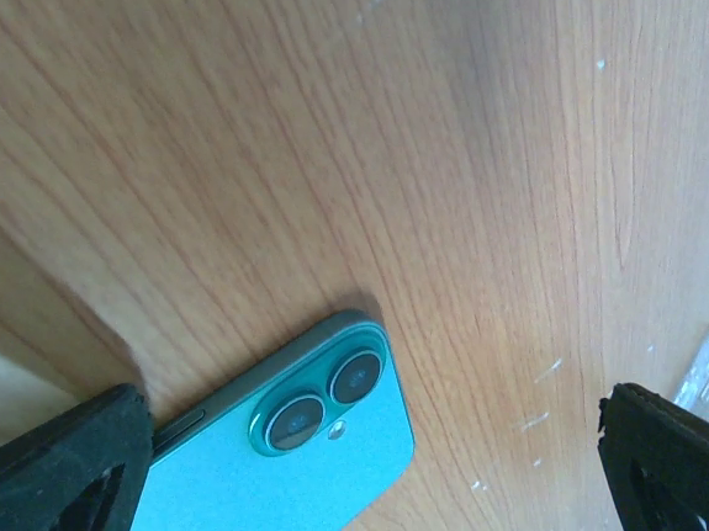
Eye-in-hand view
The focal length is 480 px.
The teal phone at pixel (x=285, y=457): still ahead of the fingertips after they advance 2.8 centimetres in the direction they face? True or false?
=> false
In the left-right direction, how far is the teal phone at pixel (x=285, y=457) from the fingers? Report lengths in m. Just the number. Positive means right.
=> -0.021
